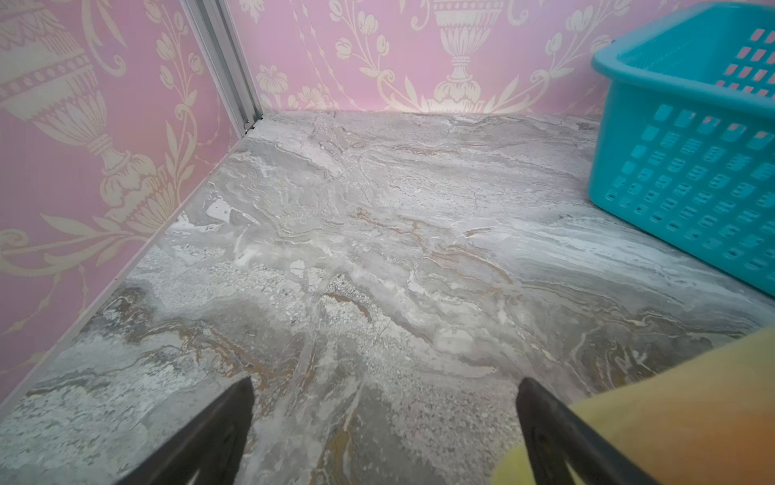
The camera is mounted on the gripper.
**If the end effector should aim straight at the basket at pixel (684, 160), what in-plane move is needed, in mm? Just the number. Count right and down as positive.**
187, -53

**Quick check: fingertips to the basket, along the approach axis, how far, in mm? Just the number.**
106

